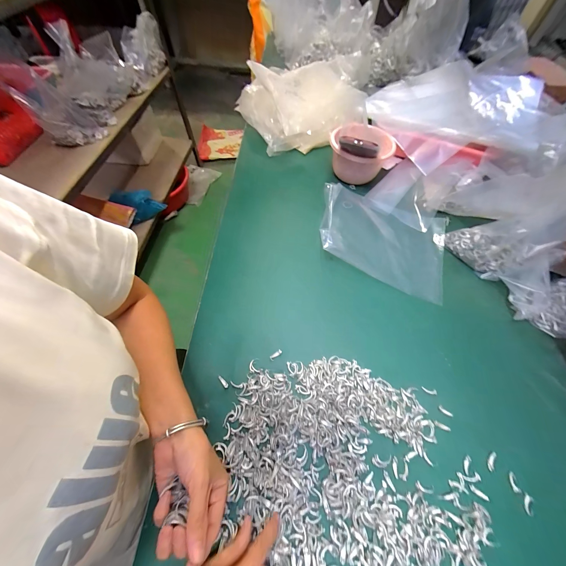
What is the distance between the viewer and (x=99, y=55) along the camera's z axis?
941mm

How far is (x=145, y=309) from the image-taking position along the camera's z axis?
1.131ft

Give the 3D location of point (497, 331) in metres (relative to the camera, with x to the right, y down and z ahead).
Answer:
(0.369, 0.083, 0.416)

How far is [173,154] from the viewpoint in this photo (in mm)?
1465

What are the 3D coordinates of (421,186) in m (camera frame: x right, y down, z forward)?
(0.326, -0.228, 0.571)

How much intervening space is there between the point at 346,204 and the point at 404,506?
523 millimetres

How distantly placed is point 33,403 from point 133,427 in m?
0.082

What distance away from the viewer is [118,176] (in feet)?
4.558

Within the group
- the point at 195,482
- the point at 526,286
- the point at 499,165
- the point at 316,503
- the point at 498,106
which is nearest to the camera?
the point at 195,482

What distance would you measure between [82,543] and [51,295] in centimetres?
18.1

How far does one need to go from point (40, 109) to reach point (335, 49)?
3.187 ft

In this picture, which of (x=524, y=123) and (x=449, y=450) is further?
(x=524, y=123)

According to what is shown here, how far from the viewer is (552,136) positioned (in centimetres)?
51.7

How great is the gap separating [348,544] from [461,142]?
734mm

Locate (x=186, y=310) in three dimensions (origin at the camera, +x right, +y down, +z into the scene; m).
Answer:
(-0.514, 0.148, 1.287)

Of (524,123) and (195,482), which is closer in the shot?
(195,482)

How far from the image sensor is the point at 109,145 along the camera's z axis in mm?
916

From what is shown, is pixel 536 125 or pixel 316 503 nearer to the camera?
pixel 316 503

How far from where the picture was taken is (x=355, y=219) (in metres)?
0.538

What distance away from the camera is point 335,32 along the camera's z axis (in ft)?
2.526

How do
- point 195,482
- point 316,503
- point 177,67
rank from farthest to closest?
point 177,67 > point 316,503 > point 195,482

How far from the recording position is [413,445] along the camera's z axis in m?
0.325

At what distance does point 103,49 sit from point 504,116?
4.423ft
